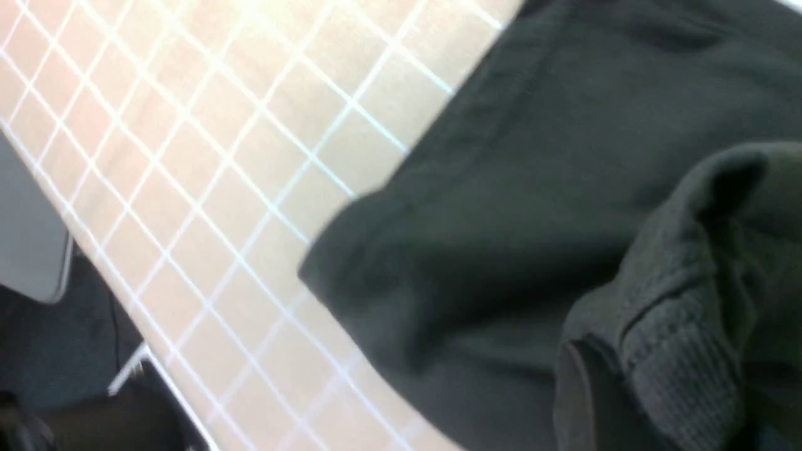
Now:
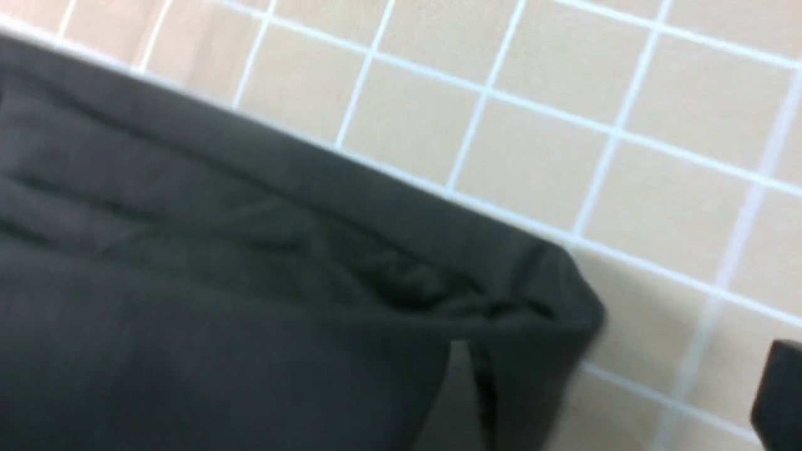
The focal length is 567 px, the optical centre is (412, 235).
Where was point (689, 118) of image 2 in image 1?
out of view
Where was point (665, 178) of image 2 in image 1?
out of view
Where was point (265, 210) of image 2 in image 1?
out of view
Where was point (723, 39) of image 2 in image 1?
out of view
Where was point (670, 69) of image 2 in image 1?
out of view
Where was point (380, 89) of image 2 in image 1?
out of view
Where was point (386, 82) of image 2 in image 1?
out of view
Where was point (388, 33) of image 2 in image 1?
out of view
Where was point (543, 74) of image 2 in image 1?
out of view
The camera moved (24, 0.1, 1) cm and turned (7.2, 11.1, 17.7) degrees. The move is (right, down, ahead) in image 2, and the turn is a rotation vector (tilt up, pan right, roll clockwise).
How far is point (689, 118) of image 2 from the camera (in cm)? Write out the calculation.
Match in image 1: out of view, so can't triangulate
Depth by eye ~ 18.8 cm
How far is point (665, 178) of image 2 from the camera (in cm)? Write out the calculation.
Match in image 1: out of view, so can't triangulate
Depth by eye ~ 18.7 cm
